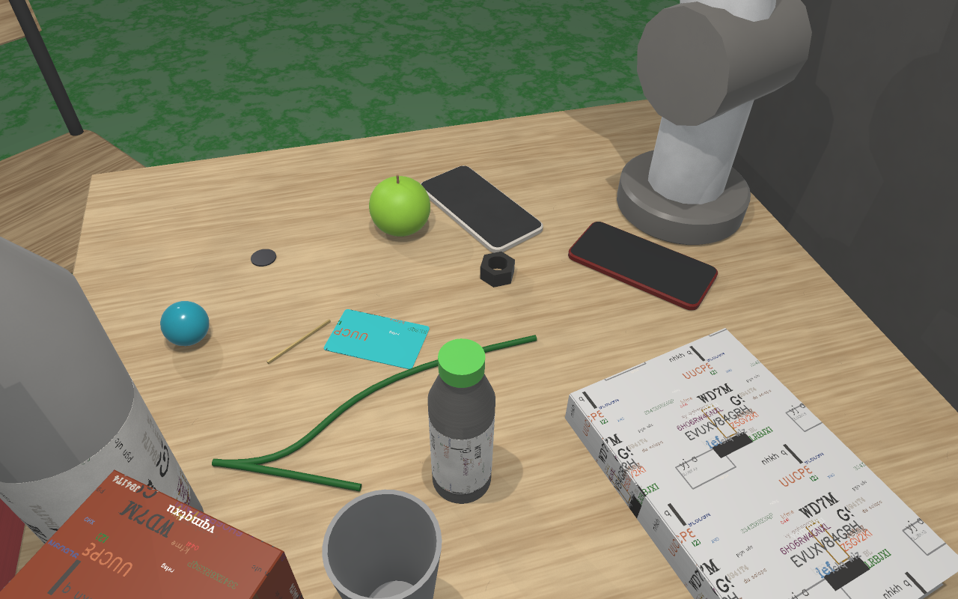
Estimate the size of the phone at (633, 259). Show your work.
Real size ≈ 14.2 cm
Edges: (580, 236), (707, 291)
Size in pixels = √((707 − 580)² + (291 − 236)²) = 138 px
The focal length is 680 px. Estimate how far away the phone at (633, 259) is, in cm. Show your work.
Distance = focal length × real size ÷ size in pixels = 680 × 14.2 ÷ 138 = 70.0 cm
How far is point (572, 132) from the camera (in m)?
0.894
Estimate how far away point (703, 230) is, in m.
0.720
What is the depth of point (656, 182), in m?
0.740
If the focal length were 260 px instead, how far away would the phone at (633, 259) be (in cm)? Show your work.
Distance = focal length × real size ÷ size in pixels = 260 × 14.2 ÷ 138 = 26.8 cm
